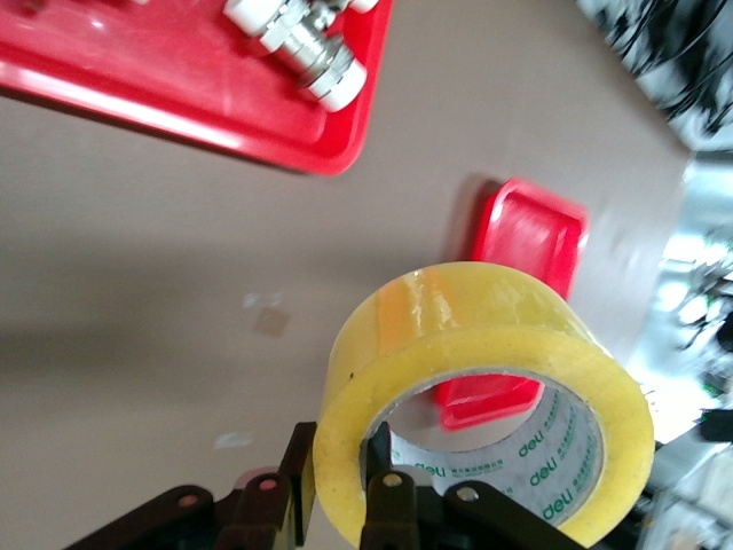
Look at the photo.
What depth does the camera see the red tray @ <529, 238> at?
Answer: 0.630 meters
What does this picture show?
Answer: A black gripper holds a roll of yellow packing tape above a greyish-brown surface with red trays, one of which has metal fittings with white ends in it.
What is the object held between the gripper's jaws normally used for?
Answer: It is normally used for sealing boxes and packages.
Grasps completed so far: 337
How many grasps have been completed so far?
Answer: 337 grasps
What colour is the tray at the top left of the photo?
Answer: Red
